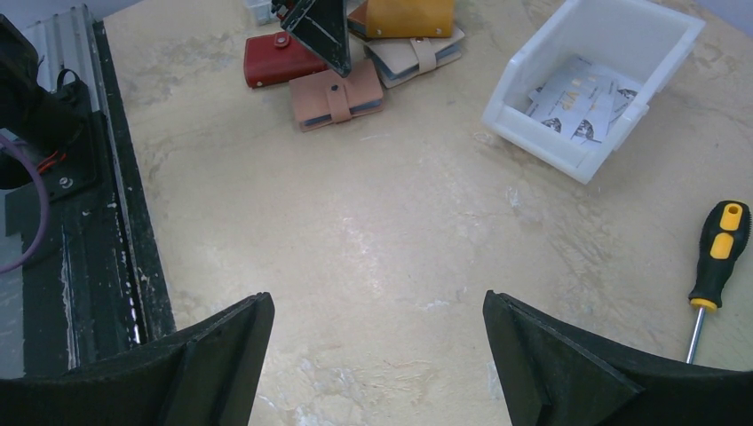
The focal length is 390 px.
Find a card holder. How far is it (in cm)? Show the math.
Pixel: (330, 98)
Endpoints: (293, 107), (379, 83)
Apparent size = √((379 − 293)² + (107 − 83)²) = 89 px
Actual size ≈ 10.5 cm
Distance = focal length × actual size / apparent size = 390 × 10.5 / 89 = 46.0 cm
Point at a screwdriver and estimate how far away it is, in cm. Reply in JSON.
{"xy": [725, 232], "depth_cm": 31.9}
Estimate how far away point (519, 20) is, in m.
0.499
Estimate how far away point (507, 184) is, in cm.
39.7
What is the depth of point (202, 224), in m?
0.426
